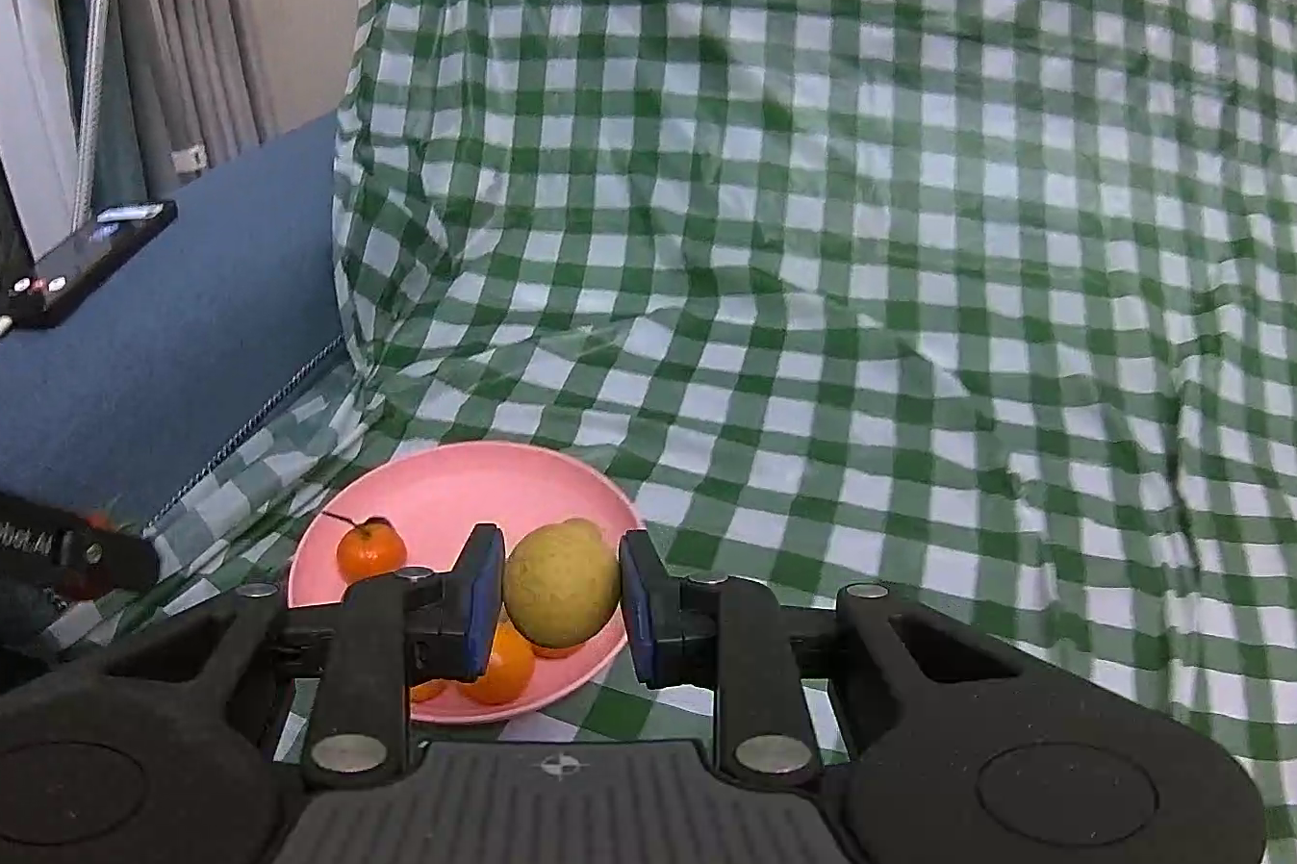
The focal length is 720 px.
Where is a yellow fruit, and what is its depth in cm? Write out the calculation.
Location: (562, 571)
Endpoints: (537, 528), (585, 640)
Span in the image = sqrt((585 - 537)^2 + (640 - 528)^2) = 122 px
True span: about 2.3 cm
Depth = focal length * true span / span in the image = 720 * 2.3 / 122 = 13.6 cm
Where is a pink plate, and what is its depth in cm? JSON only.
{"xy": [434, 494], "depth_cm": 44.0}
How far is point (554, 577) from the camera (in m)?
0.125
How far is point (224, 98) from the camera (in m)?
0.955
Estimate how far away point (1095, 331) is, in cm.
47.8
